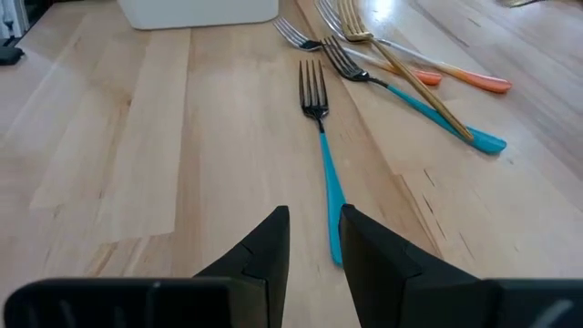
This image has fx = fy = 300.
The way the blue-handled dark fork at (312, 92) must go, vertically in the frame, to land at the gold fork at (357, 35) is up.
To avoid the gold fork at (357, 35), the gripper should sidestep left.
